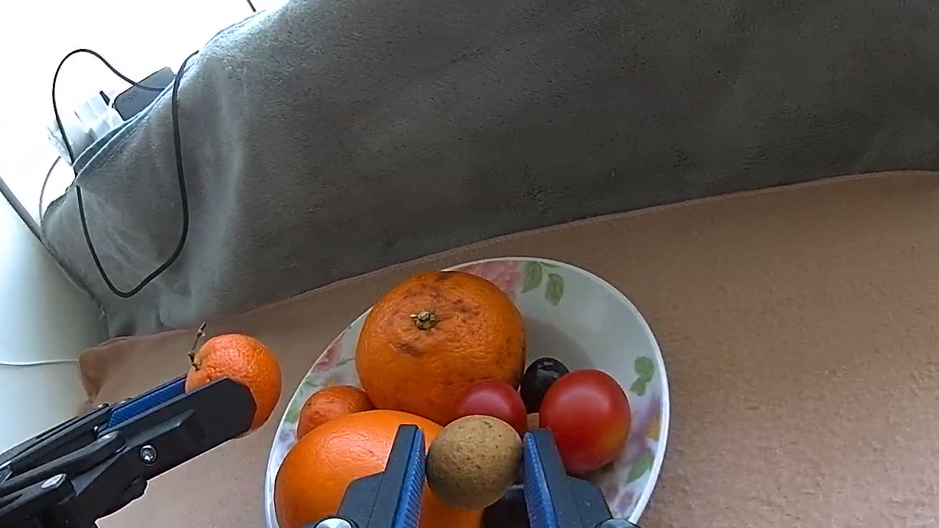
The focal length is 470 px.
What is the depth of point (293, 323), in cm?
32.6
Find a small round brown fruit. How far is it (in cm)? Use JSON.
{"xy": [475, 454], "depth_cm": 11.6}
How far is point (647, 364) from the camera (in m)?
0.160
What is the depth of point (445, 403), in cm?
17.3
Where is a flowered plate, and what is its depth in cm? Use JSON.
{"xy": [578, 320], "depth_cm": 19.9}
